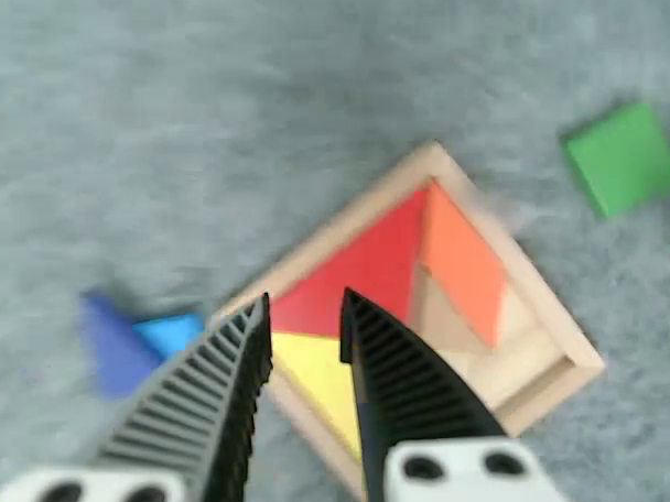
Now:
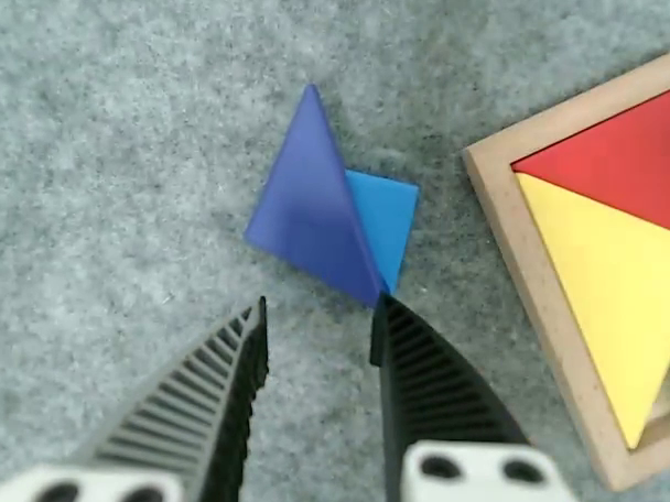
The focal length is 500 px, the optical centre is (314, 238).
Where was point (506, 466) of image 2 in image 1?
on the gripper
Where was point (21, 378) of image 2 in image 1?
hidden
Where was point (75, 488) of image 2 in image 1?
on the gripper
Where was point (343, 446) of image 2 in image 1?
hidden
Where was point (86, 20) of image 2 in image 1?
out of view
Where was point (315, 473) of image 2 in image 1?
hidden
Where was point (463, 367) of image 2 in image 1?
on the gripper
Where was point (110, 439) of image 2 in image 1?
on the gripper
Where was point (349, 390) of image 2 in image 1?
hidden
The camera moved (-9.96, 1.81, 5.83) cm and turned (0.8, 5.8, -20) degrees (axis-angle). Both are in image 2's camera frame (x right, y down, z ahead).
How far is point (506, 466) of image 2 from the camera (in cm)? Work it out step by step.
Match in image 1: it moves with the camera, so can't triangulate
Estimated depth: about 7.5 cm
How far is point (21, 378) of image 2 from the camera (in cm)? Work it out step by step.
Match in image 1: hidden, so can't triangulate
Estimated depth: about 15.2 cm
